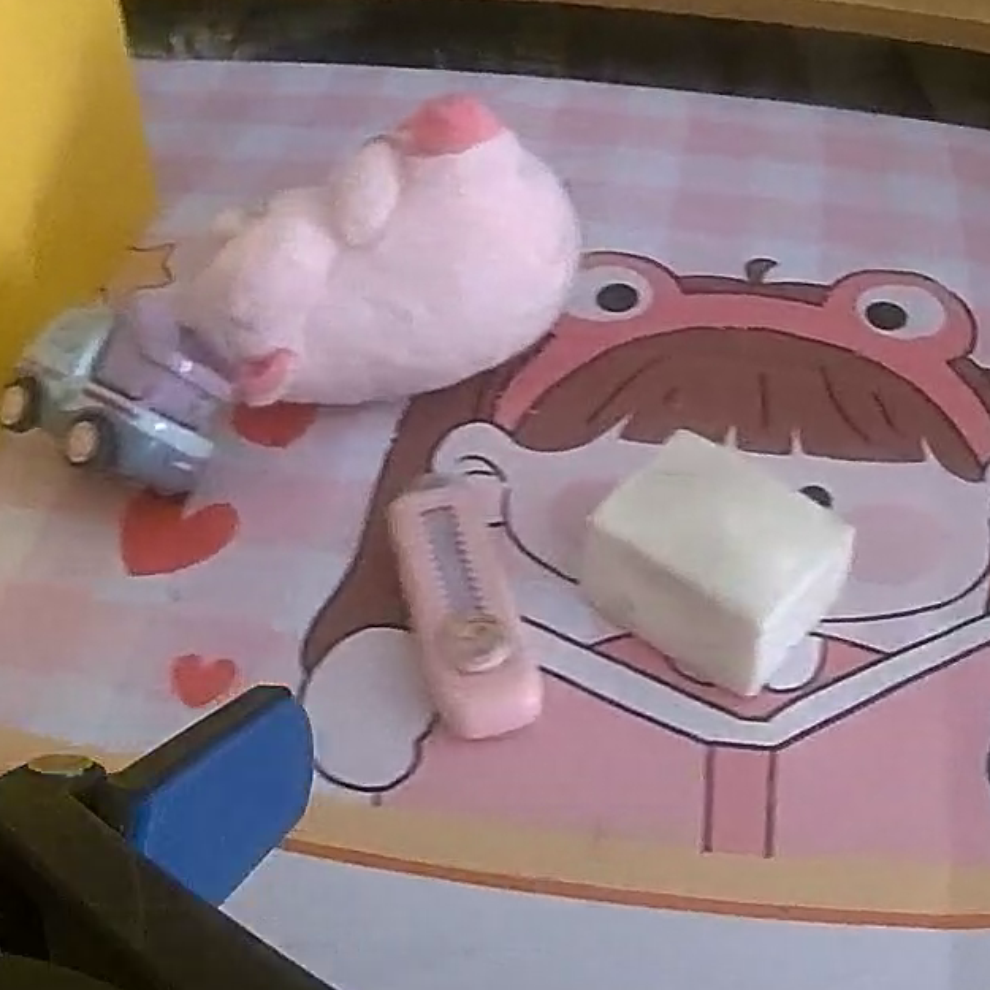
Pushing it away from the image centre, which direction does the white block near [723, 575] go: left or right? right
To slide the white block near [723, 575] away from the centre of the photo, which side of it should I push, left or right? left
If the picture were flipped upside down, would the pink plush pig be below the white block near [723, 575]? yes
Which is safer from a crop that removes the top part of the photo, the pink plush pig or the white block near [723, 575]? the white block
